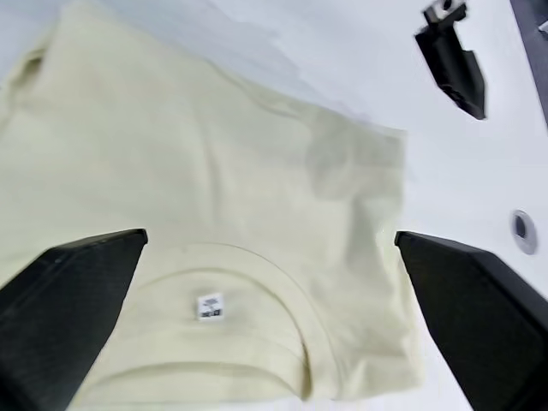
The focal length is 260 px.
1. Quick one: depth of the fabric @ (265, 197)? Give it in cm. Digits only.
20.4
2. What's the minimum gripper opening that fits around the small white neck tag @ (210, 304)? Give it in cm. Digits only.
1.6
